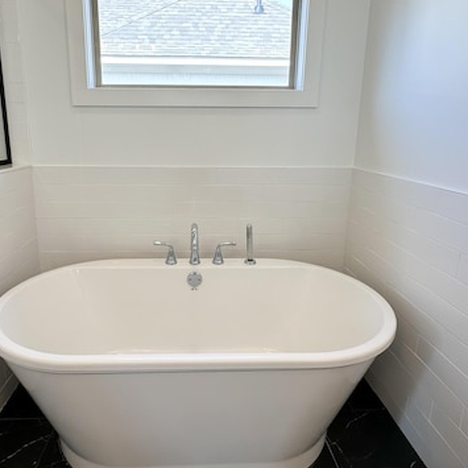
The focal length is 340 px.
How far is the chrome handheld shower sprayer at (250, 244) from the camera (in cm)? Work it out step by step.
Endpoints: (250, 223), (250, 264)
True size ≈ 20.8 cm
Apparent size = 264 - 223 = 41 px
Distance from the camera = focal length · true size / apparent size = 340 · 20.8 / 41 = 172.5 cm
